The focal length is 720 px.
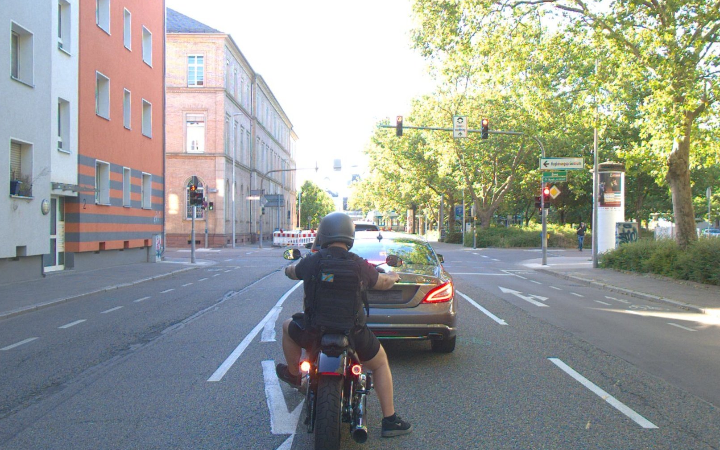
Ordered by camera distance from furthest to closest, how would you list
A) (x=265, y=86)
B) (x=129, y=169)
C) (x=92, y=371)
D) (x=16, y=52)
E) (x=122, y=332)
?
(x=265, y=86) > (x=129, y=169) > (x=16, y=52) > (x=122, y=332) > (x=92, y=371)

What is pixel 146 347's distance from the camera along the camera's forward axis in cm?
943

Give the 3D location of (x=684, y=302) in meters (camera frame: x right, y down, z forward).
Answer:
(6.94, 1.57, 15.29)

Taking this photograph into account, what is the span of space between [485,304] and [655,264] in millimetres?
9598

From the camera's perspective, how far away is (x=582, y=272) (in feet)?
80.2

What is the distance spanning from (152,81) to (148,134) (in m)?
2.06

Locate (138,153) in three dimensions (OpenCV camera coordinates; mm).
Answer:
(-8478, -2622, 27731)

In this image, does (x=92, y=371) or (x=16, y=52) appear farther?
(x=16, y=52)

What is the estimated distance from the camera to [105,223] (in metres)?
24.2

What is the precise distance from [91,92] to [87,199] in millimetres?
3227

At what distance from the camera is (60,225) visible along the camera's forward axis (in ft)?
70.9

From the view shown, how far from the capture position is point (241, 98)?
55.5 metres

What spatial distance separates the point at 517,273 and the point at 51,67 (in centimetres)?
1592

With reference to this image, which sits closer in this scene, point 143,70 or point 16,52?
point 16,52

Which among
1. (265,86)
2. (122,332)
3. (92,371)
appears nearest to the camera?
(92,371)

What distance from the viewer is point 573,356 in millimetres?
8578

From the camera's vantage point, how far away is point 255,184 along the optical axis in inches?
2392

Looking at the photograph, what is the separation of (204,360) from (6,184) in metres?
11.4

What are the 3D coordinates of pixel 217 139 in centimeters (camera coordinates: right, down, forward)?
(-956, -541, 4827)

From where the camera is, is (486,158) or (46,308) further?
(486,158)

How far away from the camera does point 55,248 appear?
21.4 m

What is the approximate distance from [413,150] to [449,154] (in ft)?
41.3

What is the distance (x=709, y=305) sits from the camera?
14380 millimetres
